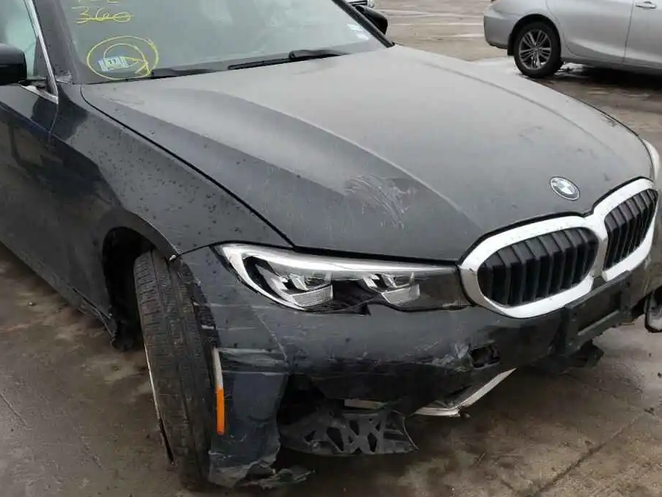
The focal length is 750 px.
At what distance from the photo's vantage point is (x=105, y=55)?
285 centimetres

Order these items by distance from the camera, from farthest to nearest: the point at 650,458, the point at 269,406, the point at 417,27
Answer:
the point at 417,27 > the point at 650,458 > the point at 269,406

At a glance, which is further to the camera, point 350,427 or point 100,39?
point 100,39

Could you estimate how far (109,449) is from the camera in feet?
8.47

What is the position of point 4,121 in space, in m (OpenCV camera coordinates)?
(-1.37, -0.53, 3.11)

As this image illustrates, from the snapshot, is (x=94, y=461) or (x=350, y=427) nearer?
(x=350, y=427)

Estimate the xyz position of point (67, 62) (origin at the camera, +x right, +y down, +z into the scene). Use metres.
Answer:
(-0.99, -0.70, 2.79)

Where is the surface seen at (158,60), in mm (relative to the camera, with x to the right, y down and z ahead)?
(-677, -738, 2922)

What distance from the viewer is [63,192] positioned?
271 cm

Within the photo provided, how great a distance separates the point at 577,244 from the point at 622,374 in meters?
1.06

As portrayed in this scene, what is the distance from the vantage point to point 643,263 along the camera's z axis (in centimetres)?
248

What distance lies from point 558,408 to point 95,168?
187 cm

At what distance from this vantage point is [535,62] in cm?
933

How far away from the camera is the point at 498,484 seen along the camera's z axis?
2411mm

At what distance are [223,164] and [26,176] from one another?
1.24 metres

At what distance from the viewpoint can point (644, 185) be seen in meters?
2.53

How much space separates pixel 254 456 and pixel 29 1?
7.03 ft

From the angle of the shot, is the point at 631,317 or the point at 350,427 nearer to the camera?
the point at 350,427

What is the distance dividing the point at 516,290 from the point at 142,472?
135cm

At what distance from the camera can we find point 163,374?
2.15 m

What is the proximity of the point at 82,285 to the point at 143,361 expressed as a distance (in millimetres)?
464

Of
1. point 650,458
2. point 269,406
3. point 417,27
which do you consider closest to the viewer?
point 269,406

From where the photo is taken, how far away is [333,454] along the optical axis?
2028 mm
